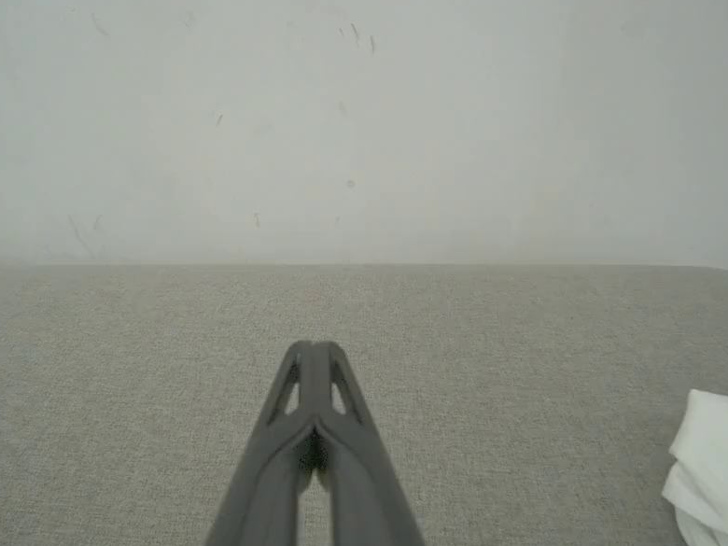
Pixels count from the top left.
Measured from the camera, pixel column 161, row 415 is 0.272 metres away.
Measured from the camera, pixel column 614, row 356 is 0.338 metres away.
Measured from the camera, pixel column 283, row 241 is 0.620 metres away.
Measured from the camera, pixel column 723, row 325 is 0.386 metres away.
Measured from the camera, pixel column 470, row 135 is 0.553 metres away.
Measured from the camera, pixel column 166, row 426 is 0.265 metres away.
